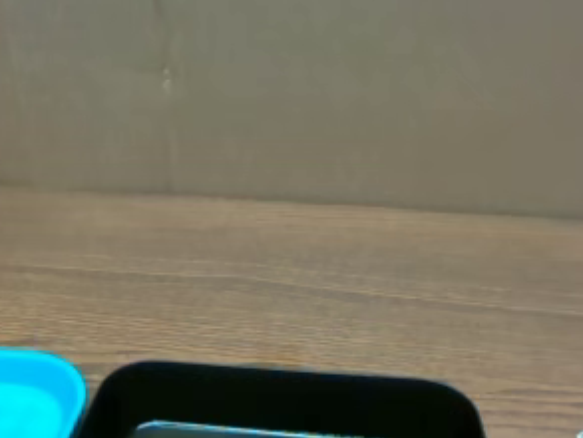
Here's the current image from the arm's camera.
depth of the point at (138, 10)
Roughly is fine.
57 centimeters.
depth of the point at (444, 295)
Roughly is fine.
49 centimeters.
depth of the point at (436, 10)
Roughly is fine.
56 centimeters.
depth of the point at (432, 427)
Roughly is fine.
34 centimeters.
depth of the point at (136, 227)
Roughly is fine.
58 centimeters.
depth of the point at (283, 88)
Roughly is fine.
60 centimeters.
